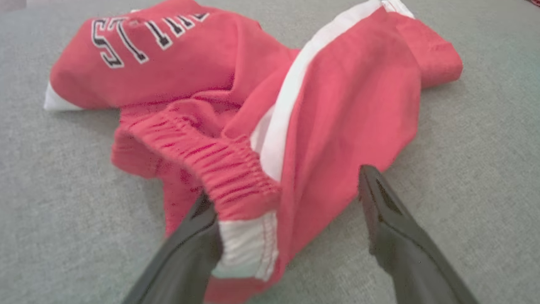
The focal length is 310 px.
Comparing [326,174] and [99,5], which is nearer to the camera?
[326,174]

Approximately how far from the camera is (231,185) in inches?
3.59

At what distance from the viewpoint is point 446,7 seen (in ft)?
1.09

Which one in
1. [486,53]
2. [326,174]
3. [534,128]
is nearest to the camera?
[326,174]

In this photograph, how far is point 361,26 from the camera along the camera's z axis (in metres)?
0.17

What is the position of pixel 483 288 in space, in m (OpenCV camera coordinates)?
(0.099, 0.064, 0.134)

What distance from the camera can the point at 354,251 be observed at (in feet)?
0.45

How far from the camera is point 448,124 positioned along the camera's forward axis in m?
0.20

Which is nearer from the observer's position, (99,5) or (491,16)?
(99,5)

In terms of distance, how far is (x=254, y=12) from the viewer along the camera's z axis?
28.1 cm

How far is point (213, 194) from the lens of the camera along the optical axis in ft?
0.29

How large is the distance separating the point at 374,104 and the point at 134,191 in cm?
12.3

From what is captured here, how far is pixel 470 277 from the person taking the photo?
0.14 m

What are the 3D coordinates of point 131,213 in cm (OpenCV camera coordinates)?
(-6.1, 2.7, 14.1)

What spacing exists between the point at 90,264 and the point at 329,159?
0.344ft

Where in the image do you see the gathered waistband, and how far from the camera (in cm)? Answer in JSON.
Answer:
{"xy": [207, 162], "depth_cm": 9.6}

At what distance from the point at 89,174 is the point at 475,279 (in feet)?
0.62

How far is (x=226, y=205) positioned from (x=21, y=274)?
0.314 ft
